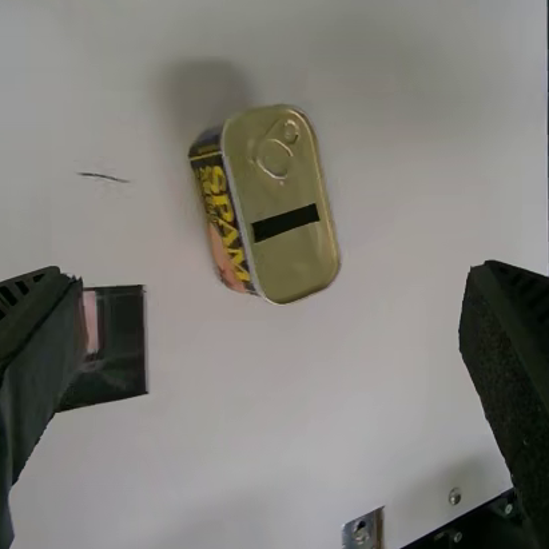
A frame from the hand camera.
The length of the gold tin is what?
Approx. 96 millimeters
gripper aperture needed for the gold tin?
Approx. 65 millimeters
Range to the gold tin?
Approx. 257 millimeters
